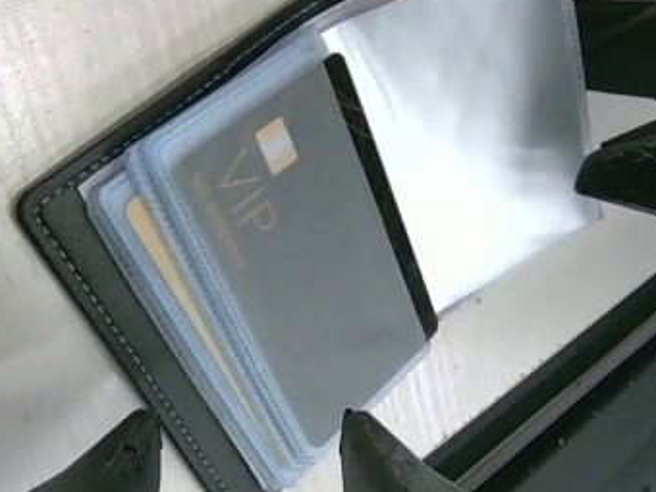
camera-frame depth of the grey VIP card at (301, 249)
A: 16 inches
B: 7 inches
B
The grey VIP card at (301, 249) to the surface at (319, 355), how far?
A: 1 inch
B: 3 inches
A
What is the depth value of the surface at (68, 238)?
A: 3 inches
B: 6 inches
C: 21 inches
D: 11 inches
B
